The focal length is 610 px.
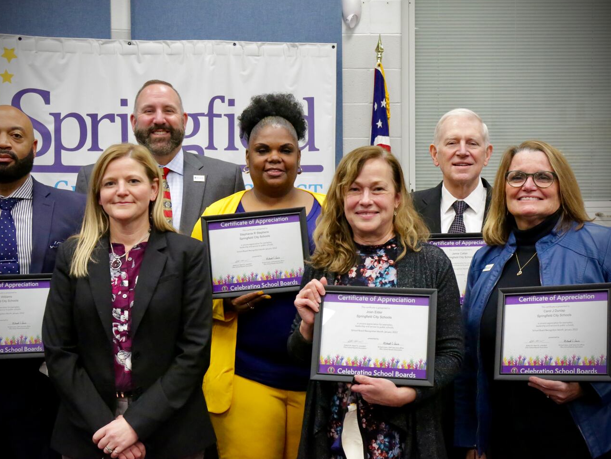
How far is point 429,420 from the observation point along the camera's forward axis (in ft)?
6.41

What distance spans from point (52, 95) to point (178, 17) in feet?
3.99

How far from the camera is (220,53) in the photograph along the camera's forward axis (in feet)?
16.5

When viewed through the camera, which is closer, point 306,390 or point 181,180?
point 306,390

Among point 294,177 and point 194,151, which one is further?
point 194,151

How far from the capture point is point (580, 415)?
6.77 feet

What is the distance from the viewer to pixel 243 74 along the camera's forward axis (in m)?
5.05

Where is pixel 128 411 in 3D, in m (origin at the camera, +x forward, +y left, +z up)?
(2.05, 0.60, -0.61)

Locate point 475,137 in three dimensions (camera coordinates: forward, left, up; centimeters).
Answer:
(296, -82, 44)

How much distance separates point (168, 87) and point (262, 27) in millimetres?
1964

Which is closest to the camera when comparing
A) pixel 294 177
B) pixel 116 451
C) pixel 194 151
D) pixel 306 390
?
pixel 116 451

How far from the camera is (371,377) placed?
1.90m

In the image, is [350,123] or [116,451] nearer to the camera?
[116,451]

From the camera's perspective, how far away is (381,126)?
5128mm

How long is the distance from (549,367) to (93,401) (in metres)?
1.52

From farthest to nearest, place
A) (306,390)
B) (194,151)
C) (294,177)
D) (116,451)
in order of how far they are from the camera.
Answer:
(194,151), (294,177), (306,390), (116,451)

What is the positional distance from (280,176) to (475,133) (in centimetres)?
99

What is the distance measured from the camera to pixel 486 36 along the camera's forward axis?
561cm

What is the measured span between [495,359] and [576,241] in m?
0.52

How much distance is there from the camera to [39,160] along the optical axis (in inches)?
191

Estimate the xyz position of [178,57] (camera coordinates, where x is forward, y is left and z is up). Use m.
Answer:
(5.02, 1.05, 1.41)

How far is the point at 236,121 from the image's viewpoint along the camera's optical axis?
5.03m

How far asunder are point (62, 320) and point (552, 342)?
1.66m
